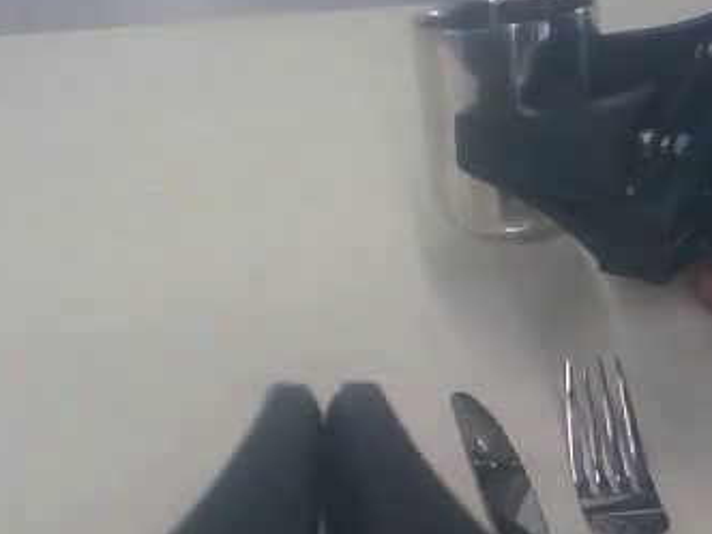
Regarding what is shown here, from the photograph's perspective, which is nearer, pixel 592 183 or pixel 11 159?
pixel 592 183

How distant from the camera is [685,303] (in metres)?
0.435

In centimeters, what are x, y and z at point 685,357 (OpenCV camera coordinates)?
(12.5, 3.4, 40.9)

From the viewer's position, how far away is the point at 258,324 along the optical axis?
0.432 m

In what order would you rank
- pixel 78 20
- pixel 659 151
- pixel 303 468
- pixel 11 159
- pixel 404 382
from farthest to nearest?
pixel 78 20 → pixel 11 159 → pixel 404 382 → pixel 659 151 → pixel 303 468

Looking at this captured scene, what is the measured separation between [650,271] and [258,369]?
159 millimetres

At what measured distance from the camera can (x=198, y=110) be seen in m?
0.587

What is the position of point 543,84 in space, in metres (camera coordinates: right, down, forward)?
(0.061, -0.060, 0.344)

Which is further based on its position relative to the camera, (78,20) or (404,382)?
(78,20)

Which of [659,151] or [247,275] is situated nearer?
[659,151]

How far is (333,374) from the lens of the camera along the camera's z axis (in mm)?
405

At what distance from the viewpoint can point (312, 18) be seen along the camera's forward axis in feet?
2.257

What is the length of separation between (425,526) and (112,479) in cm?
30.2

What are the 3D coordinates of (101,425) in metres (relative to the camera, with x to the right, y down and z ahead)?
(-0.093, 0.058, 0.388)

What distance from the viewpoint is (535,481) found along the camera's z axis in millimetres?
360

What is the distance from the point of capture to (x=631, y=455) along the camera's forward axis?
363mm

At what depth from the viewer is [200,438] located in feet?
1.248

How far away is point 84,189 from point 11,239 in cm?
4.9

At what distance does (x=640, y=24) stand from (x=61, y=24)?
16.85 inches

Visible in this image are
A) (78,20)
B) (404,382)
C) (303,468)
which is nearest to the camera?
(303,468)

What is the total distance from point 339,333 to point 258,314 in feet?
0.120

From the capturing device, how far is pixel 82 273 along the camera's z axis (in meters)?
0.464

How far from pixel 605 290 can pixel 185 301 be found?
0.576ft
